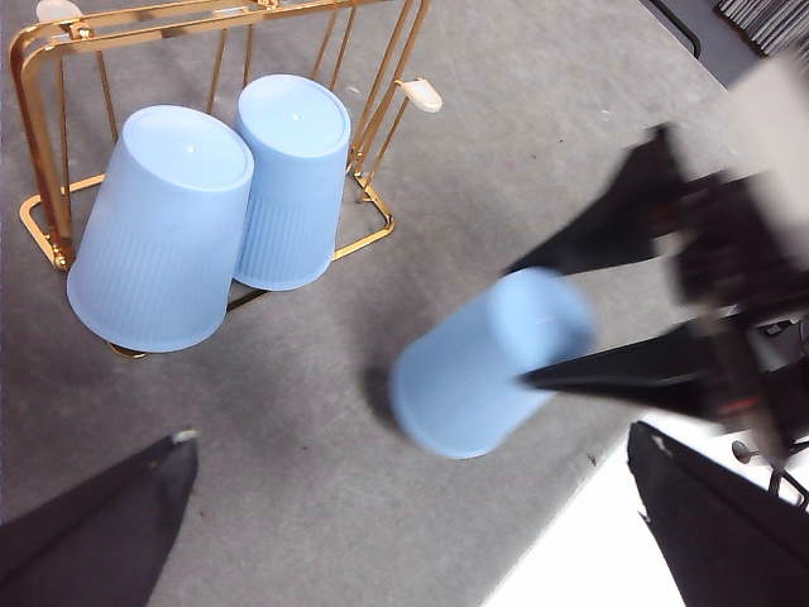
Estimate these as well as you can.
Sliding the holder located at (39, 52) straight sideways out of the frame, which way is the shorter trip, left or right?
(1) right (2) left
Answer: 2
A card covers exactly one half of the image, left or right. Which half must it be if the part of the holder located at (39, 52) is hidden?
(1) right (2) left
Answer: 2
